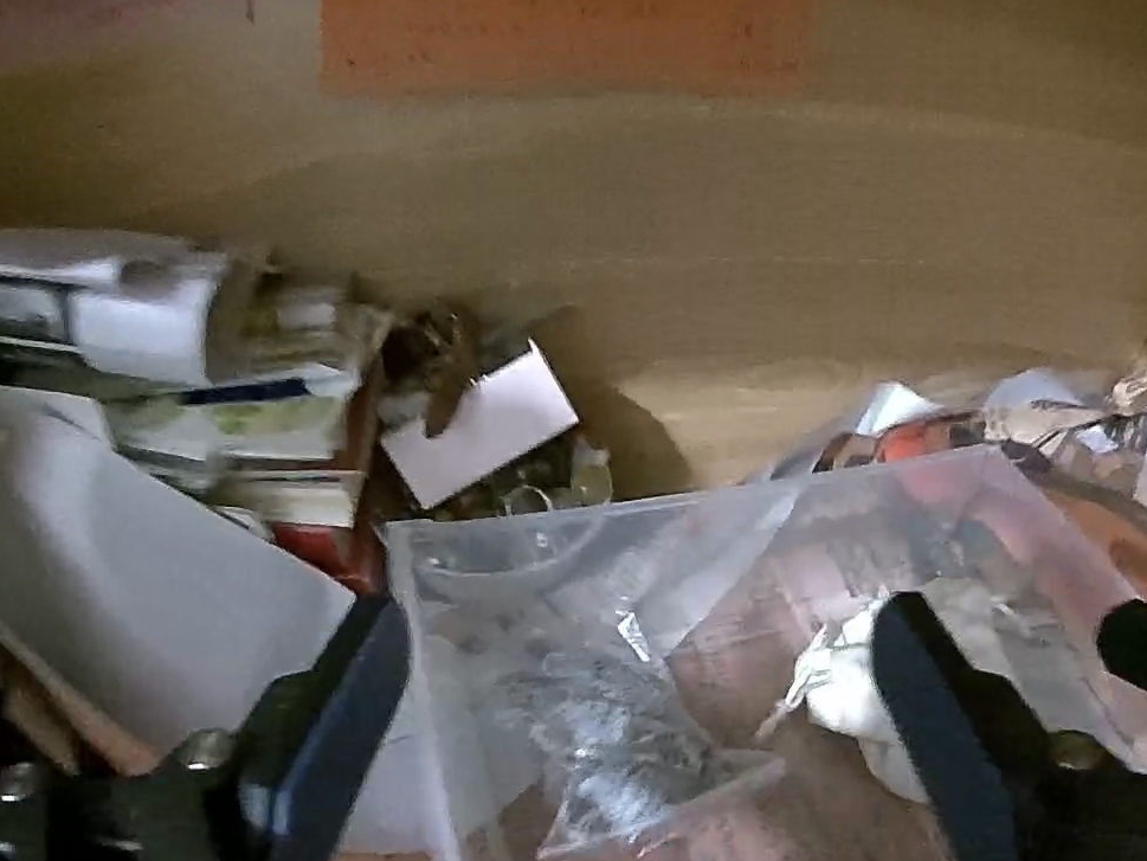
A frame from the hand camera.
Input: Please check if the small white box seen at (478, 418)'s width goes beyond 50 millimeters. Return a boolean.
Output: False
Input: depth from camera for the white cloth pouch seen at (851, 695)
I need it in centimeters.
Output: ~23.5 centimeters
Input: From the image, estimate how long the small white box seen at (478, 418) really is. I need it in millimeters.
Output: ~72 millimeters
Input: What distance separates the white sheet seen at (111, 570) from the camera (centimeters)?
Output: ~17.3 centimeters
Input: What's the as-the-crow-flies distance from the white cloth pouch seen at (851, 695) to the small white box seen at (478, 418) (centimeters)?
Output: ~17.1 centimeters
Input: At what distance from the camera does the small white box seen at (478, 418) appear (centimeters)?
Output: ~27.1 centimeters
